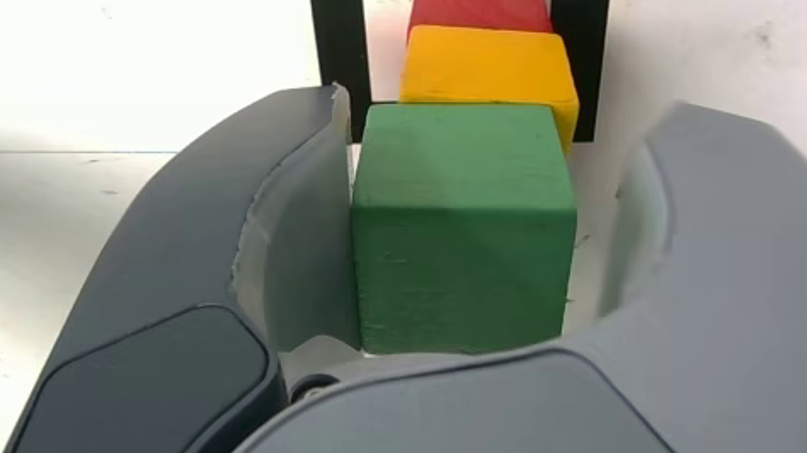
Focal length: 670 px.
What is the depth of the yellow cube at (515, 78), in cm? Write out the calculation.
True size ≈ 4.5 cm
Endpoints: (408, 47), (576, 97)
Apparent size = √((576 − 408)² + (97 − 47)²) = 175 px
Depth = focal length × true size ÷ apparent size = 670 × 4.5 ÷ 175 = 17.2 cm
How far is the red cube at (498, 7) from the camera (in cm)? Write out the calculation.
True size ≈ 4.0 cm
Endpoints: (412, 9), (545, 6)
Apparent size = √((545 − 412)² + (9 − 6)²) = 133 px
Depth = focal length × true size ÷ apparent size = 670 × 4.0 ÷ 133 = 20.2 cm
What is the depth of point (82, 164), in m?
0.283
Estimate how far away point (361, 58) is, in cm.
23.5
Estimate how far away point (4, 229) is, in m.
0.313
